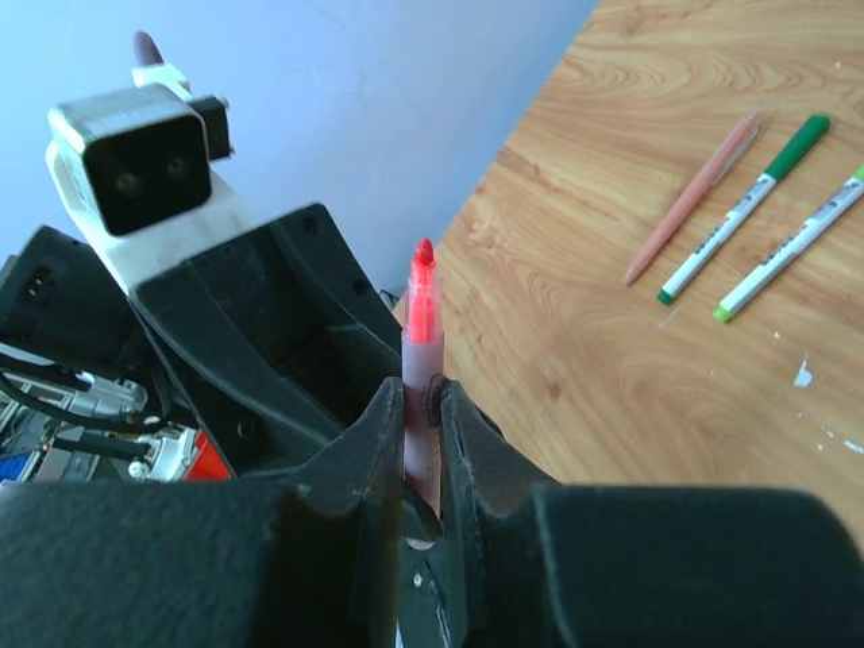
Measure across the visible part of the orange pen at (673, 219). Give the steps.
Physical span ≈ 15.0 cm
Endpoints: (623, 283), (763, 108)
Apparent span = √((763 - 623)² + (283 - 108)²) = 224 px
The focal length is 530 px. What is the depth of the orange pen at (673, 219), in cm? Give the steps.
Distance = focal length · physical span / apparent span = 530 · 15.0 / 224 = 35.5 cm
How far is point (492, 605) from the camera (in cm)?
6.1
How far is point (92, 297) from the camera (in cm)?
22.4
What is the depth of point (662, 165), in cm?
41.7
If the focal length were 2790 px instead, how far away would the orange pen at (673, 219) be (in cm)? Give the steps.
Distance = focal length · physical span / apparent span = 2790 · 15.0 / 224 = 186.8 cm
